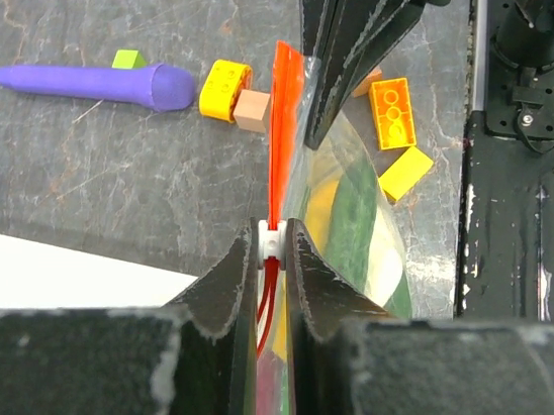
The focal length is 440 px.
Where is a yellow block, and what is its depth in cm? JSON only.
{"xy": [229, 79], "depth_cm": 42.9}
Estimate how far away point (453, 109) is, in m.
0.428
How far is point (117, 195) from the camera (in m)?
0.441
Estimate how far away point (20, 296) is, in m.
0.412
